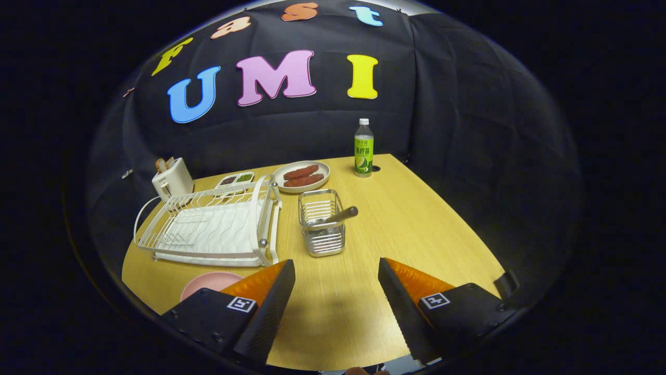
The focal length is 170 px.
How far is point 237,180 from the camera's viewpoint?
1.938 ft

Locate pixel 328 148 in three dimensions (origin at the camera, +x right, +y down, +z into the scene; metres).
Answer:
(-0.042, -0.253, 0.795)

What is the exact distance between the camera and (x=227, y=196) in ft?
1.637

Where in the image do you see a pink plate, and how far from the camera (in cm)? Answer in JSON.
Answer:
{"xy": [208, 284], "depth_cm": 20.0}

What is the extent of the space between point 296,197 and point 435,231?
1.249 feet

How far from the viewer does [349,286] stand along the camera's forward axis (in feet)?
0.772

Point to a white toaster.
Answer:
[173,179]

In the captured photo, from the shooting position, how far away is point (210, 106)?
0.503m

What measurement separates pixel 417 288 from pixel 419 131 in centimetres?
97.5

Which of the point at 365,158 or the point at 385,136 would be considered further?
the point at 385,136

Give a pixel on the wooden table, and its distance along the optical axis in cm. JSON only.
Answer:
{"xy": [406, 224], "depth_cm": 35.5}

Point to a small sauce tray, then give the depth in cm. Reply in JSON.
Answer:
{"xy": [235, 179], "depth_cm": 59.5}

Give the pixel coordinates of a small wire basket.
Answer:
(322, 229)

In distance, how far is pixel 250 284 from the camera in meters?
0.090

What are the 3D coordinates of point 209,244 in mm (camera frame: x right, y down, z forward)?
(-308, 137, 310)

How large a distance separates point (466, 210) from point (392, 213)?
0.633 meters

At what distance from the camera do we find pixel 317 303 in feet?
0.687

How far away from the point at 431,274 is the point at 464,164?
71.0 cm

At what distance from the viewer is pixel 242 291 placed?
7.9 cm

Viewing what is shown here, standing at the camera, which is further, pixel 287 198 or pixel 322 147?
pixel 322 147

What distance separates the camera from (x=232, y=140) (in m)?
0.640

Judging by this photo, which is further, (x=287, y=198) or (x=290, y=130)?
(x=290, y=130)

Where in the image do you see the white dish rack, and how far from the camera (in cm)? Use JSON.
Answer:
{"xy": [214, 224], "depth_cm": 37.1}
